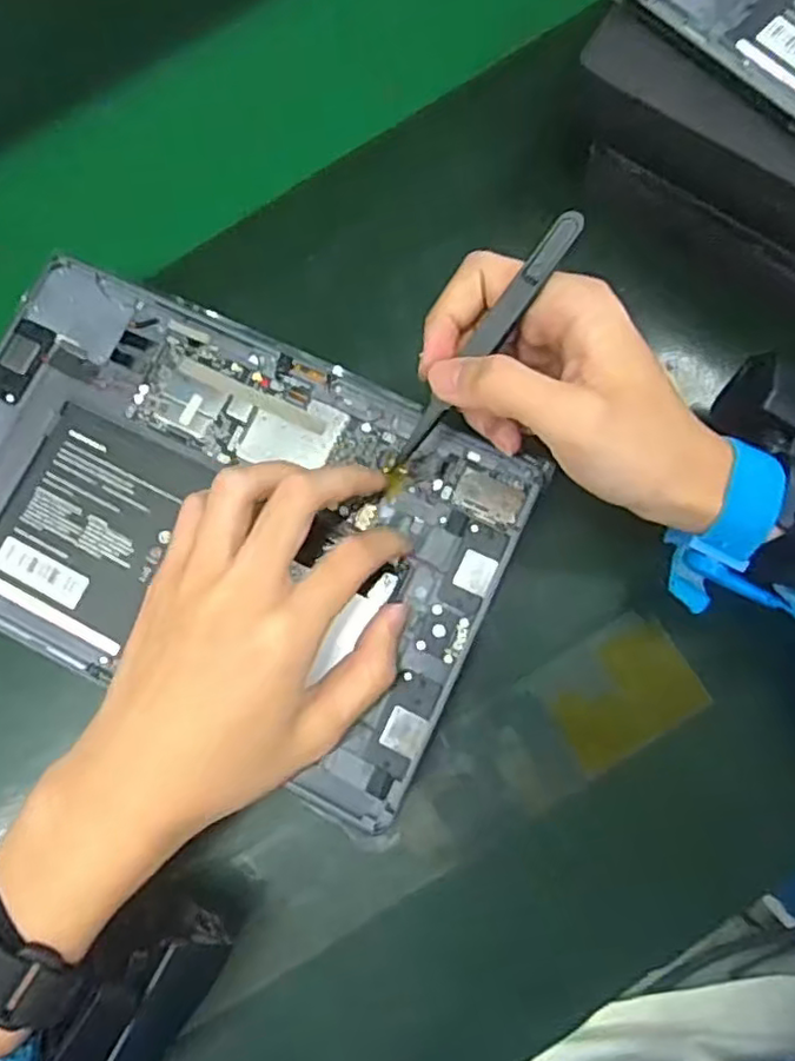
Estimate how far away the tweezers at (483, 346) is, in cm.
27.2
